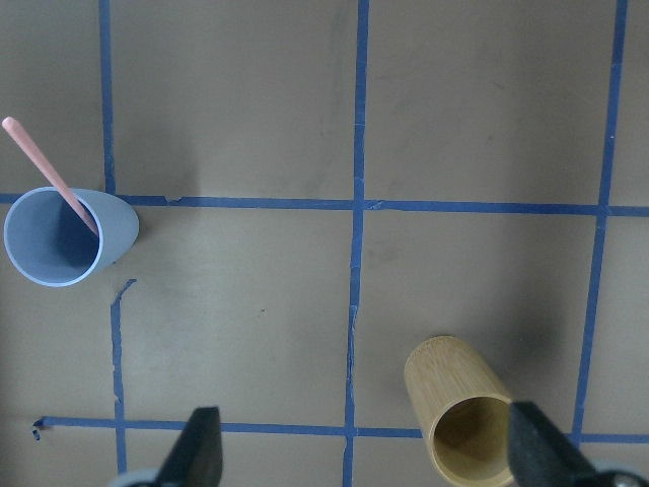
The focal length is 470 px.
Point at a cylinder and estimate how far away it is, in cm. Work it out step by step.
Position in the image: (460, 400)
Edge pixels: (421, 427), (510, 397)
Size in pixels = sqrt((510 - 421)^2 + (427 - 397)^2) = 94 px
Real size ≈ 7.4 cm
Distance = focal length * real size / size in pixels = 470 * 7.4 / 94 = 37.0 cm
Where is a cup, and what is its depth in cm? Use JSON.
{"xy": [55, 251], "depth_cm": 41.6}
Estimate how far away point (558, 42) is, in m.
0.43
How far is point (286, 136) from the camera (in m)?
0.45
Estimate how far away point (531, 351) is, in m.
0.48
